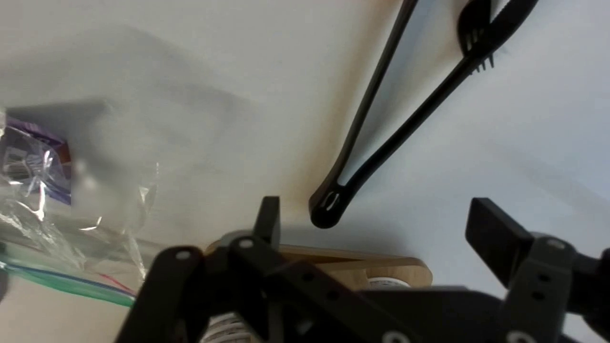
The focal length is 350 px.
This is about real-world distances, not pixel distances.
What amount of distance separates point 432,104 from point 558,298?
19.3 centimetres

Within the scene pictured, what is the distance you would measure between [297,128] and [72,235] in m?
0.197

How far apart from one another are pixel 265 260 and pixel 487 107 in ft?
0.818

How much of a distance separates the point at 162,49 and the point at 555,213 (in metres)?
0.383

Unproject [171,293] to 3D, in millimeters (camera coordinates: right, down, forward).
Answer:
(-35, 31, 91)

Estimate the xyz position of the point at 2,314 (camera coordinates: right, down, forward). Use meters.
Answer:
(-0.274, 0.127, 0.314)

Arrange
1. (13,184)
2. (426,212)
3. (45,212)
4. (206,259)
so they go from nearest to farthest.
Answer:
(206,259) → (13,184) → (45,212) → (426,212)

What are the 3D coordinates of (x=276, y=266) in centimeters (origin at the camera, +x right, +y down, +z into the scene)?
(-0.9, 2.6, 9.8)

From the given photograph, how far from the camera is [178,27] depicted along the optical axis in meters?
0.226

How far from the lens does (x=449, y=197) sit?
0.320 meters

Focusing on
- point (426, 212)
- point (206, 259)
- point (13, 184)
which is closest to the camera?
point (206, 259)

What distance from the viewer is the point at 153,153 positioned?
0.263 metres

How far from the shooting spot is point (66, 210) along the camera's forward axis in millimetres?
264

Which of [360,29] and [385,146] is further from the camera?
[385,146]

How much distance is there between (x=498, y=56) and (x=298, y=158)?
170mm

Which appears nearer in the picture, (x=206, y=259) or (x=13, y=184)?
(x=206, y=259)

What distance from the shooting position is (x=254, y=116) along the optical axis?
0.852 ft

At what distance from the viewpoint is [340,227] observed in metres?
0.318

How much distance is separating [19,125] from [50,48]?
2.20 inches

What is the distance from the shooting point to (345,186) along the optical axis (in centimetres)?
27.7

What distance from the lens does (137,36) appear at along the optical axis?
22.5 cm

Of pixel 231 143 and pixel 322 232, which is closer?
pixel 231 143

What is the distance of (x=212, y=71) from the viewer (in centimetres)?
24.1
